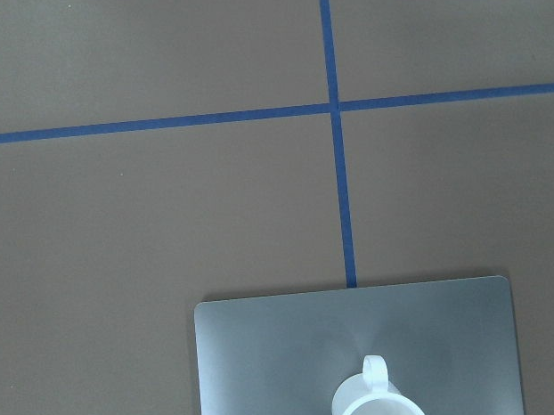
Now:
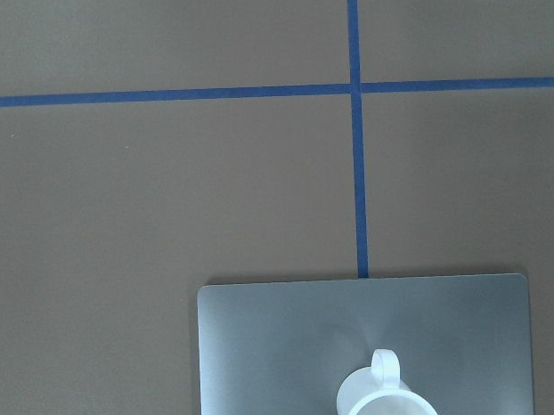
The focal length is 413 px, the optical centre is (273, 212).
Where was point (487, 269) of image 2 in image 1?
[471, 273]
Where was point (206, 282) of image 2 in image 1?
[202, 299]
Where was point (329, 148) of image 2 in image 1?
[312, 165]
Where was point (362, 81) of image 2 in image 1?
[340, 100]
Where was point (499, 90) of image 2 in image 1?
[471, 102]
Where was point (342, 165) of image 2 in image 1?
[326, 180]
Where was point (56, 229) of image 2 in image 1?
[58, 255]
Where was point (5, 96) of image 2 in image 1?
[6, 132]
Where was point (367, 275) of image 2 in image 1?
[355, 285]
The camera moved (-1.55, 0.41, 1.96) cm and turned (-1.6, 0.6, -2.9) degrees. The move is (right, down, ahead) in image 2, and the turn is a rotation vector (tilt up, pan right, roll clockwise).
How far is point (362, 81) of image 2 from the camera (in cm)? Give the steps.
Same point in image 1: (340, 100)
Lens distortion: small
Corrected for the turn = (340, 100) rotated by (1.6, -0.6, 2.9) degrees = (342, 91)
Parallax in x = 342 − 362 = -20 px
Pixels from centre = 342 − 273 = 69 px
Depth = (focal length × move right − pixels from centre × move ahead) / parallax = (413 × (-1.55) − 69 × 1.96) / (-20) = (-640.15 − 135.24) / (-20) = -775.39 / (-20) = 38.8 cm
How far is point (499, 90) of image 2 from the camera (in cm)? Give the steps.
Same point in image 1: (471, 102)
Lens distortion: small
Corrected for the turn = (471, 102) rotated by (1.6, -0.6, 2.9) degrees = (473, 100)
Parallax in x = 473 − 499 = -26 px
Pixels from centre = 473 − 273 = 200 px
Depth = (focal length × move right − pixels from centre × move ahead) / parallax = (413 × (-1.55) − 200 × 1.96) / (-26) = (-640.15 − 392) / (-26) = -1032.15 / (-26) = 39.7 cm
